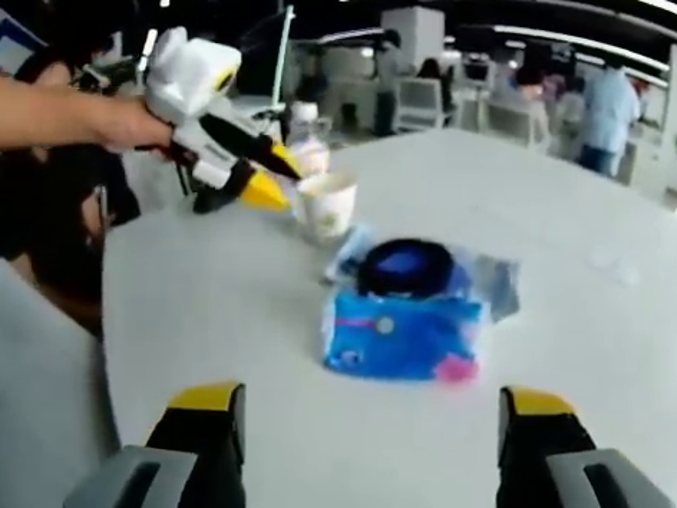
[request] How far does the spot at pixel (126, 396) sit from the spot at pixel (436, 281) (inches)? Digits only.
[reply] 13
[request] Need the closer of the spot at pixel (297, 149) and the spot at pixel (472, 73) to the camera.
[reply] spot at pixel (297, 149)
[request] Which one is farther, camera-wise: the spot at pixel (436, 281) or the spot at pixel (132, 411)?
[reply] spot at pixel (436, 281)
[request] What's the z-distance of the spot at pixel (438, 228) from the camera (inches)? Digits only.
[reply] 17
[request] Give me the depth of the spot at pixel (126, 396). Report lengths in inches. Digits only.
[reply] 9
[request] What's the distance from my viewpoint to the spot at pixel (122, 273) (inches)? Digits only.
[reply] 15
